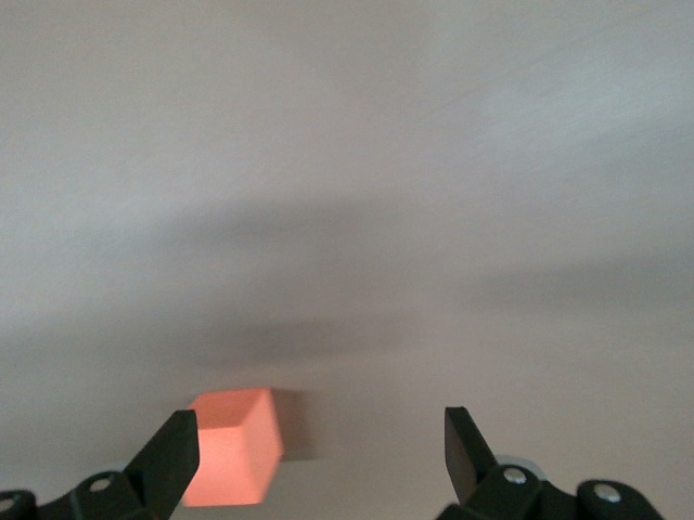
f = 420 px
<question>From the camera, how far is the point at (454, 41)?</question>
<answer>Around 276 mm.</answer>
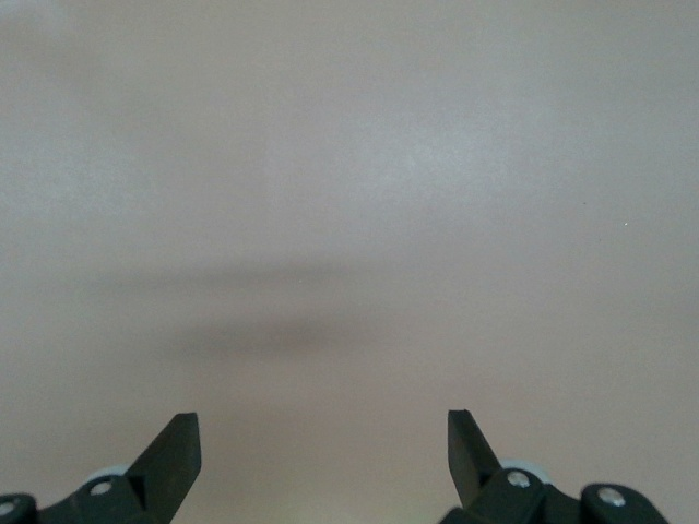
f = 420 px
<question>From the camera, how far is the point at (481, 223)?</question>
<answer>Around 588 mm.</answer>
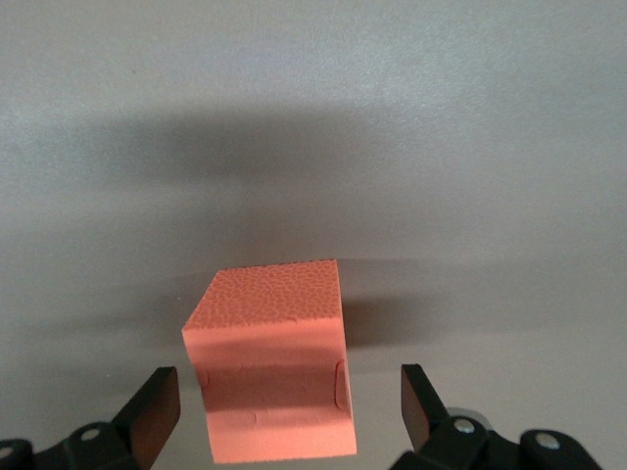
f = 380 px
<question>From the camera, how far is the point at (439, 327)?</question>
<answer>Around 190 mm.</answer>
